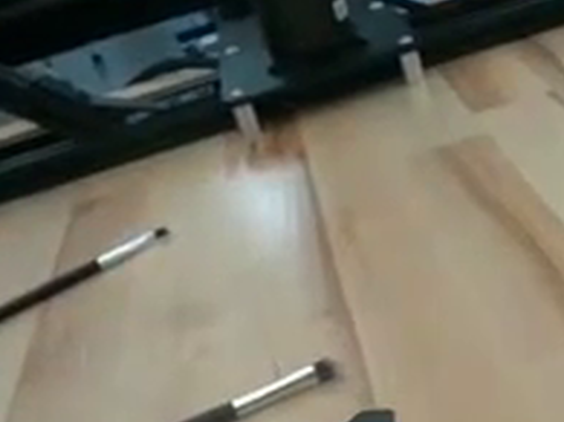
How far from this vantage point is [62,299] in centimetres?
46.3

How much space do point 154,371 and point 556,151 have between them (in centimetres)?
20.8

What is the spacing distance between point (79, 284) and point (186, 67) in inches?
11.24

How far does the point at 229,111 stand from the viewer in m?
0.597

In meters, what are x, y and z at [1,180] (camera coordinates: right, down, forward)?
(-0.167, -0.017, 0.613)

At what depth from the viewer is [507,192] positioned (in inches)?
16.23

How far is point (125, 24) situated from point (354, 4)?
32.9 centimetres

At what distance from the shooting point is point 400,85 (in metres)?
0.585

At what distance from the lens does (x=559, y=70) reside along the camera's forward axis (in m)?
0.524

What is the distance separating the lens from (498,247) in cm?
37.1

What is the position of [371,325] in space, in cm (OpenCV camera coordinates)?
(3.5, 4.3, 35.2)

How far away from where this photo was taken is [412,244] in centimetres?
39.7

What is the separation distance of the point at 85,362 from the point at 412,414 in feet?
0.522

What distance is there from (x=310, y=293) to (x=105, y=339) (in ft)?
0.301

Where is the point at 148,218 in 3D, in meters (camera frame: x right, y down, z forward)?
(-0.067, 0.005, 0.517)

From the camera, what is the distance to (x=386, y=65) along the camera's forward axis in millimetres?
588

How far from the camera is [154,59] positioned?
2.776 feet

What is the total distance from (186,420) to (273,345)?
4.9cm
